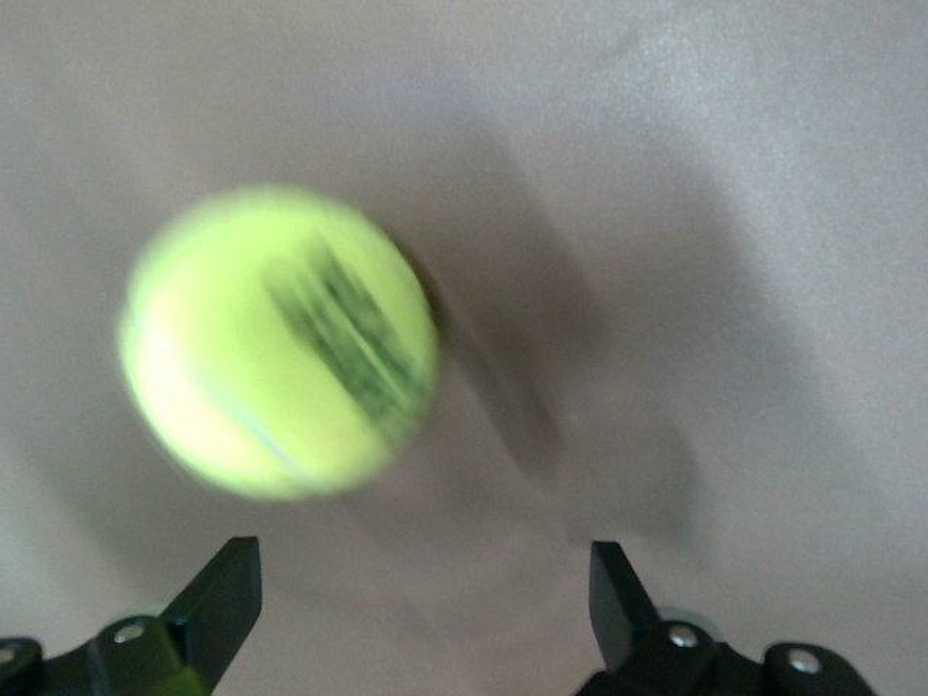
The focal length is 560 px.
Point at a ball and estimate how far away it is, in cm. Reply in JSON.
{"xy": [279, 341], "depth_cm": 12.1}
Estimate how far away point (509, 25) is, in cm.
13.2
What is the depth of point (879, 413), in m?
0.141
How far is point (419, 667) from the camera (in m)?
0.201
